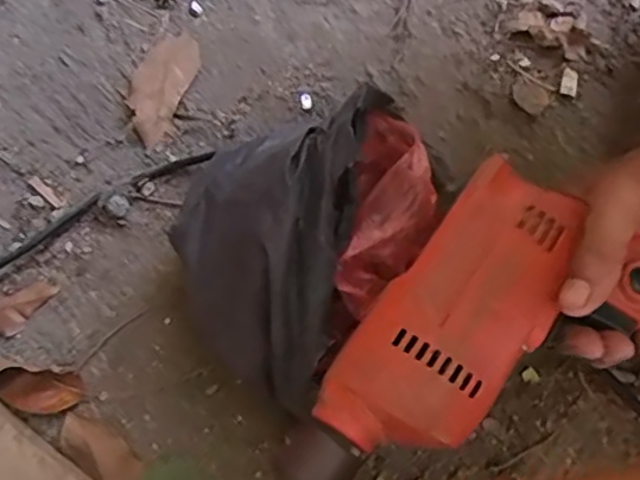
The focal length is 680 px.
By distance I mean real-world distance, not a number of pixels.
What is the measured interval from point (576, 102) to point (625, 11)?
83mm

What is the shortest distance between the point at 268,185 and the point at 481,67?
0.737 ft

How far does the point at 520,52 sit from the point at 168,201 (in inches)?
10.92

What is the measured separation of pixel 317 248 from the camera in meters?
0.34

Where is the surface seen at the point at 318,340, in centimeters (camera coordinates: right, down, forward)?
(-0.1, 5.2, 34.9)

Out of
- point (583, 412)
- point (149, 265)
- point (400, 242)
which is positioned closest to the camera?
point (400, 242)

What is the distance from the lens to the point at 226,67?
505 millimetres

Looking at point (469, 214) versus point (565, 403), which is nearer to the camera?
point (469, 214)

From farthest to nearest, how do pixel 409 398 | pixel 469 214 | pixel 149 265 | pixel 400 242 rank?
pixel 149 265 > pixel 400 242 > pixel 469 214 > pixel 409 398

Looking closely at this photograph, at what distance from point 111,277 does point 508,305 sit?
27.8 cm

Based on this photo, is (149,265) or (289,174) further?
(149,265)

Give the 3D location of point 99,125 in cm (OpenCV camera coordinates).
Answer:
(-16.2, -8.4, 49.6)

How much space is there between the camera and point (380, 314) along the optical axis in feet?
1.07

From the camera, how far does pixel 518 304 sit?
0.32 m

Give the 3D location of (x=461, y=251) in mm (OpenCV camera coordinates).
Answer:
(69, 5, 328)

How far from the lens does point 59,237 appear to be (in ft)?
1.57

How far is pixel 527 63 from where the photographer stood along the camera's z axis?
491 millimetres

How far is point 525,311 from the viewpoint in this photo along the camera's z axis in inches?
12.69

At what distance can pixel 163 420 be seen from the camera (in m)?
0.44

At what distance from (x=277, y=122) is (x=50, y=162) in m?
0.17

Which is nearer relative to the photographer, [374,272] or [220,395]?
[374,272]

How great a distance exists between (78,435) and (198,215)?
0.552ft

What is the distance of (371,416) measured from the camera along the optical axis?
1.019ft
